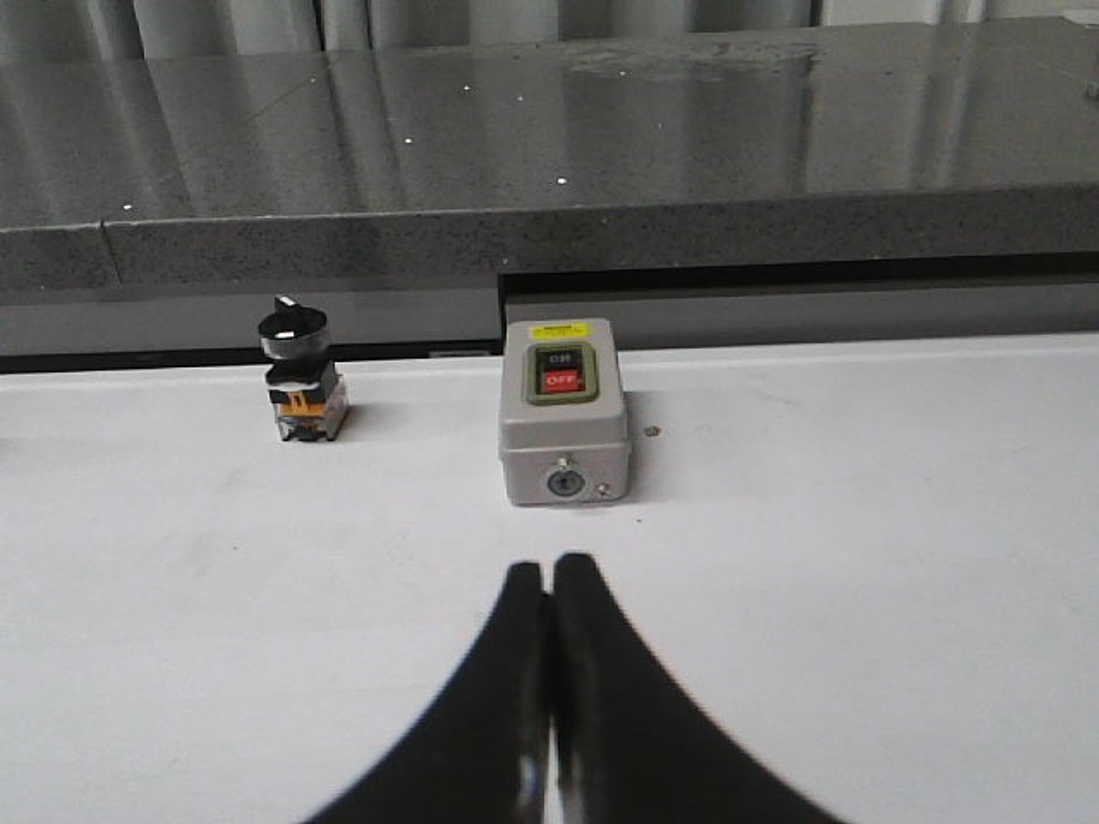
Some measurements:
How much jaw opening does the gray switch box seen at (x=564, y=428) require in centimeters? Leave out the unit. 5.4
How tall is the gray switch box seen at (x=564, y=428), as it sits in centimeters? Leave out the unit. 5.1
